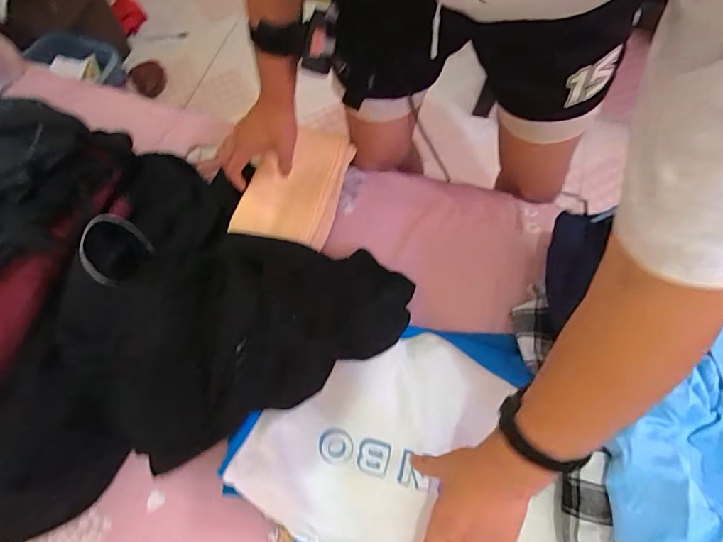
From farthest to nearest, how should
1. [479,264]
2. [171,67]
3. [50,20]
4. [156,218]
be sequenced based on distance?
[171,67] → [50,20] → [479,264] → [156,218]

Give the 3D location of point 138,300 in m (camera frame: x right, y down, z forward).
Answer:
(-0.283, 0.037, 0.535)

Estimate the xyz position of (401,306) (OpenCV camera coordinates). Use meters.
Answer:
(0.054, 0.048, 0.611)

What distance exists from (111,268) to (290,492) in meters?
0.348

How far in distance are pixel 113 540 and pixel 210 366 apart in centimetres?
23.1

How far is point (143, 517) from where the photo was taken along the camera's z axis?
0.527 metres

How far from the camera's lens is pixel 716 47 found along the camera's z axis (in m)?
0.192

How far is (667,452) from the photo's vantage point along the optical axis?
1.575ft

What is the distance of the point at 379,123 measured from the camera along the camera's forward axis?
0.679 metres

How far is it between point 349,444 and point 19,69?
0.894 metres

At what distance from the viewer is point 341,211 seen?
0.684 meters

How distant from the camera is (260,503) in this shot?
0.502 m

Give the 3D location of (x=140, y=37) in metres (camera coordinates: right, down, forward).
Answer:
(-0.723, -0.768, 1.336)

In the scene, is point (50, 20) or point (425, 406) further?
point (50, 20)

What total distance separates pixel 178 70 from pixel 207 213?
3.240 feet

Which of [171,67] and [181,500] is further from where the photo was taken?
[171,67]

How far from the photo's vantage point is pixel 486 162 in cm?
127.0

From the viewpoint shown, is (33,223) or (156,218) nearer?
(33,223)

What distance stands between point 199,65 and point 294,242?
1070mm

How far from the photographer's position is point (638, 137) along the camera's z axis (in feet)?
0.796

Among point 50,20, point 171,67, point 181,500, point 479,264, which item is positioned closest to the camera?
point 181,500

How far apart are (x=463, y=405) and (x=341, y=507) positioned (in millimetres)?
187

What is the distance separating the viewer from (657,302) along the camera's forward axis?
283mm
